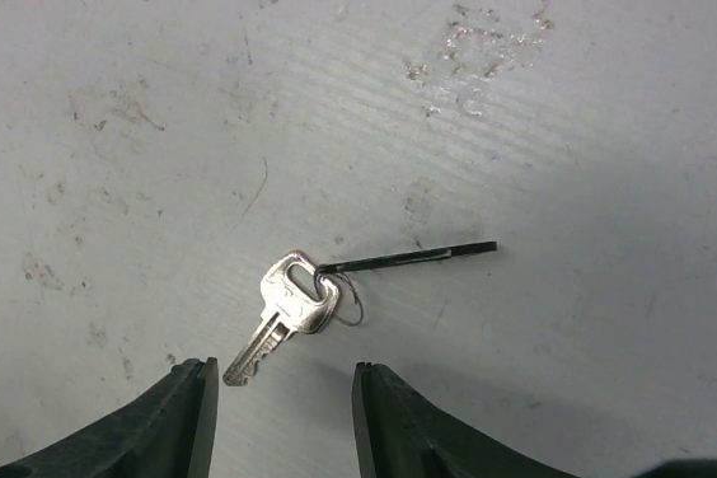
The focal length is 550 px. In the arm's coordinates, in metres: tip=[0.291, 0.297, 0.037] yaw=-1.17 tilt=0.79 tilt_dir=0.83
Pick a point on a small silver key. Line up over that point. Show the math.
Small silver key: pixel (296, 314)
Where the gripper would land: (320, 346)
Gap right in the picture ≈ -0.007 m
Gap up in the picture ≈ 0.011 m
Picture right, in the arm's axes = (cos(yaw), sin(yaw)) = (cos(-1.17), sin(-1.17)) = (0.390, -0.921)
Picture up, in the arm's axes = (-sin(yaw), cos(yaw)) = (0.921, 0.390)
Move = gap right * picture right + gap up * picture up = -0.007 * (0.390, -0.921) + 0.011 * (0.921, 0.390) = (0.007, 0.011) m
Target = tip + move = (0.291, 0.297) + (0.007, 0.011) = (0.298, 0.308) m
Distance to move = sqrt(0.007^2 + 0.011^2) = 0.013 m
Lined up already (within 0.02 m)? 0.013 < 0.02, so yes
